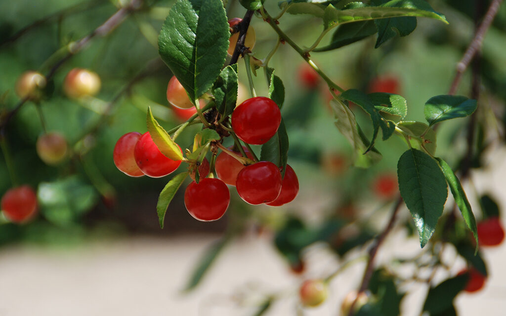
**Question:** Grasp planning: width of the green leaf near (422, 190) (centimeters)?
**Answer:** Close to 1.9 centimeters.

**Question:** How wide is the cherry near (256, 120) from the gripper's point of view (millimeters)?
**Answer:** Somewhere near 19 millimeters.

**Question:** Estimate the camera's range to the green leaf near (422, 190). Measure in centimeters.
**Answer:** Maybe 28.2 centimeters.

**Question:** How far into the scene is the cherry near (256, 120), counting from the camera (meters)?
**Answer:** The cherry near (256, 120) sits about 0.262 meters away.

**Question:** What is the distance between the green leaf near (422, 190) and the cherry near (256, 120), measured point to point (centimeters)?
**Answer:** Approximately 7.8 centimeters.

